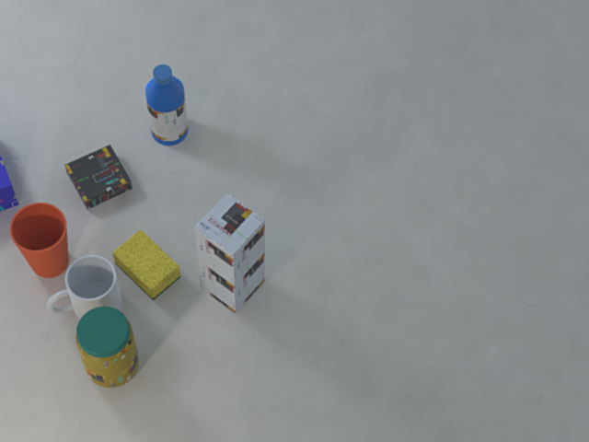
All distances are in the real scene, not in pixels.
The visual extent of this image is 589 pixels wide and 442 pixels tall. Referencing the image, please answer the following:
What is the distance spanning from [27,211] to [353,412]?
0.582 metres

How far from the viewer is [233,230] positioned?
170.4 cm

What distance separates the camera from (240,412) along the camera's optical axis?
1.787 m

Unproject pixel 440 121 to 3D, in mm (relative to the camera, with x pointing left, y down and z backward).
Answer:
(-250, -171, -2046)

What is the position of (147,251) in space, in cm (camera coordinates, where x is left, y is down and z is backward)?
(23.0, 4.8, -186.8)

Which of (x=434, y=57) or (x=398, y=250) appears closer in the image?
(x=398, y=250)

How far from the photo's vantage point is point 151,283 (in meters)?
1.842

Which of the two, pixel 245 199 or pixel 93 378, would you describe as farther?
pixel 245 199

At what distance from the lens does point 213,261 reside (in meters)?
1.756

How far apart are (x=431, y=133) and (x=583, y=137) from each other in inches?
10.29

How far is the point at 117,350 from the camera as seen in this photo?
5.557ft

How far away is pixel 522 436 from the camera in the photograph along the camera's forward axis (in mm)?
1780

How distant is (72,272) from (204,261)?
205mm

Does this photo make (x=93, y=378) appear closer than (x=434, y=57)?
Yes

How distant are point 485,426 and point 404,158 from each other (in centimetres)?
47.9

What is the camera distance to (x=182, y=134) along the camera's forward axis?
6.557 ft

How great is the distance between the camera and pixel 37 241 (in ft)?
6.195
